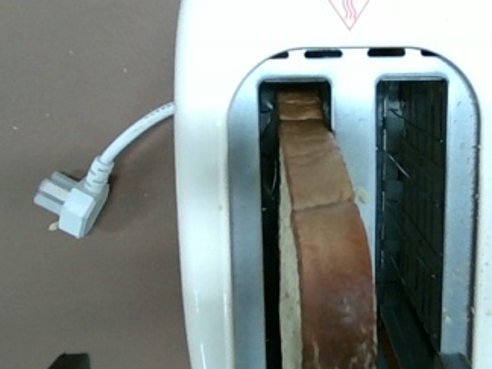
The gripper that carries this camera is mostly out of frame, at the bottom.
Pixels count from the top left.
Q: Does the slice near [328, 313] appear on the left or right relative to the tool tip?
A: right
